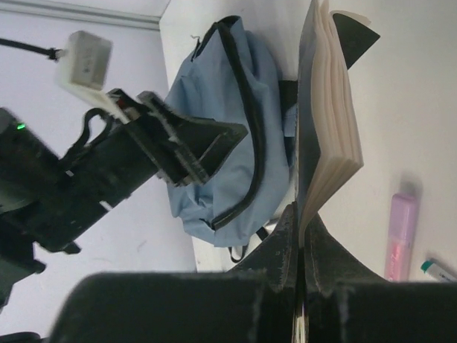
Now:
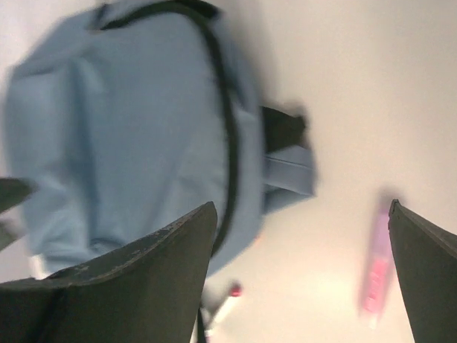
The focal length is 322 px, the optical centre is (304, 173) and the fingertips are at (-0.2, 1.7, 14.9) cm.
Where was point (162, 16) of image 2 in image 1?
[212, 35]
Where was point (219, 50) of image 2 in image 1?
[236, 46]
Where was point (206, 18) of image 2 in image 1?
[228, 27]
